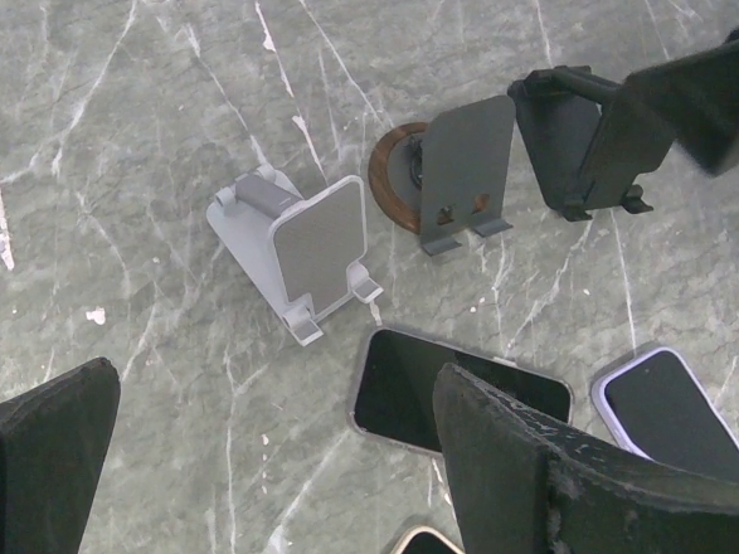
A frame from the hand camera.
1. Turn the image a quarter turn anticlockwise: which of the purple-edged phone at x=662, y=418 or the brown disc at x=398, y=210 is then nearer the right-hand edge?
The purple-edged phone.
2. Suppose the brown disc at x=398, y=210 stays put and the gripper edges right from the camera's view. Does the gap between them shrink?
Yes.
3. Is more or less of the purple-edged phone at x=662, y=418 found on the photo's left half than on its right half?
Less.
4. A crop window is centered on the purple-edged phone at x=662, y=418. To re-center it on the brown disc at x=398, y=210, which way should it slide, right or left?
Left.
